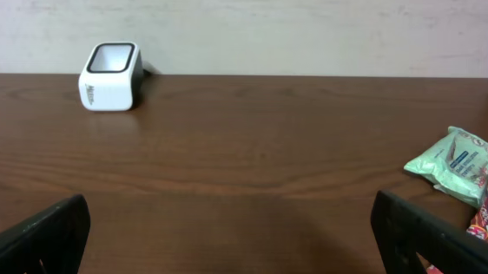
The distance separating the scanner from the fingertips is 0.418 m.
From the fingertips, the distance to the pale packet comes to 0.364 m.
